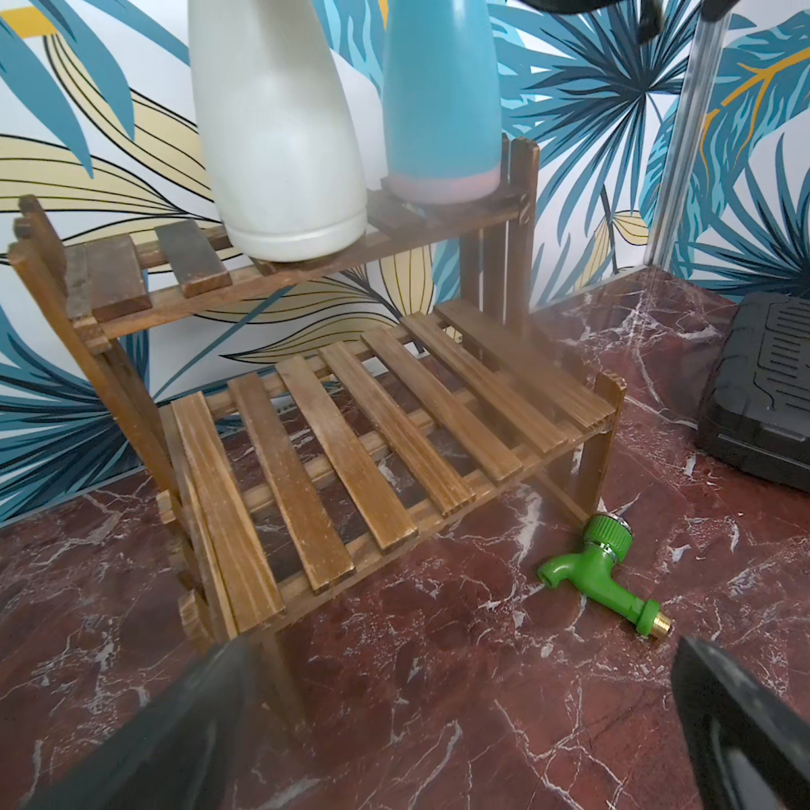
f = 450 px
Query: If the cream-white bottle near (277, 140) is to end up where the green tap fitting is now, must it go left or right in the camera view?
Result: right
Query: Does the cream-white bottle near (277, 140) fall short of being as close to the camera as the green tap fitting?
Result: no
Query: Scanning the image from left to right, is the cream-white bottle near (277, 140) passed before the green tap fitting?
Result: yes
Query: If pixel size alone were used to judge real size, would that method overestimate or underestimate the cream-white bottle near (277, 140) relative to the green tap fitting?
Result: overestimate
